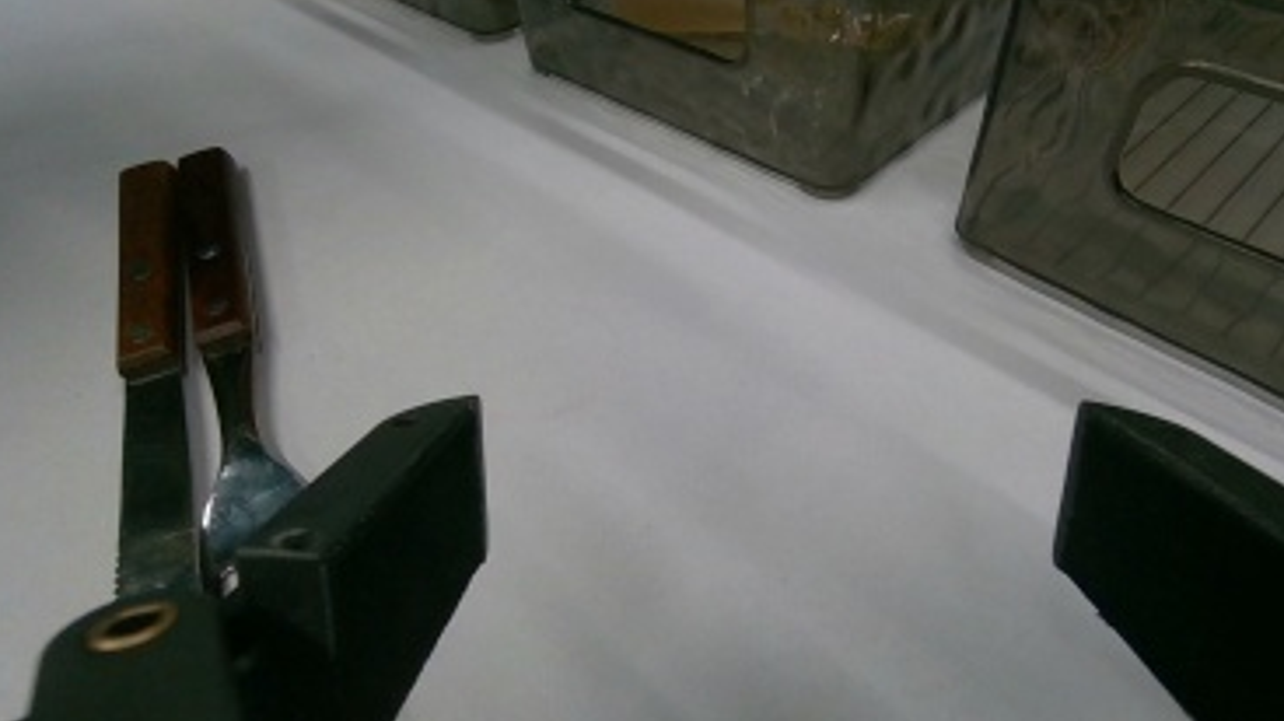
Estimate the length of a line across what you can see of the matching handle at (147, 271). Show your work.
True size ~ 1.6 cm
Edge pixels: (120, 271), (176, 271)
Size in the image = 176 - 120 = 56 px
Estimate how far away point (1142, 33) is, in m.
0.147
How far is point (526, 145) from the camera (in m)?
0.257
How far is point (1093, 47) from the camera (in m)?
0.154
